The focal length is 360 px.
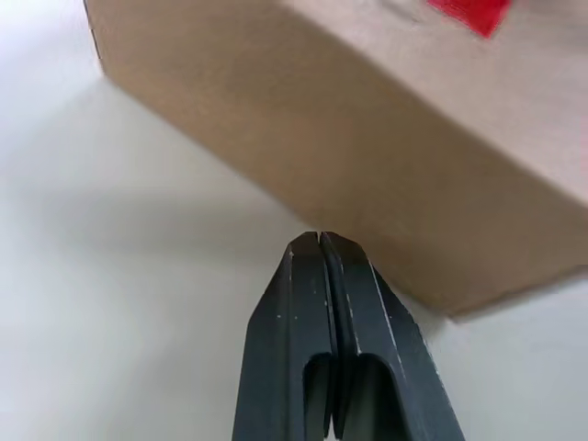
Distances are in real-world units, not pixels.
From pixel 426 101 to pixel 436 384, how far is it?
0.157ft

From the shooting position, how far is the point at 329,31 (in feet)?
0.215

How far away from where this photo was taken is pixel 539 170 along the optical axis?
2.51 inches

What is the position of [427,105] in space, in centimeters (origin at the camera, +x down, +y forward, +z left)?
(-2.1, 6.5, -2.4)

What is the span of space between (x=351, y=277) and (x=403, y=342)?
15 millimetres

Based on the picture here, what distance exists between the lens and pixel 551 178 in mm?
64

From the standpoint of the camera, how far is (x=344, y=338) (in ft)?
0.196

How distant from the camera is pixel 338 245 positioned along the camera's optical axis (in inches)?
3.04

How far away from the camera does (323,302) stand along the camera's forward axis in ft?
0.209

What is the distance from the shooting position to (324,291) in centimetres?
6.6

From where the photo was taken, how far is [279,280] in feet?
0.234

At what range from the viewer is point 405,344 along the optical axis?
5.9 centimetres

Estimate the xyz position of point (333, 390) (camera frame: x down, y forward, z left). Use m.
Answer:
(0.029, 0.061, -0.007)

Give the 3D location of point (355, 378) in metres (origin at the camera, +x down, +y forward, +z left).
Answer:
(0.025, 0.058, -0.010)

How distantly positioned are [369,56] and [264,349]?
55 millimetres
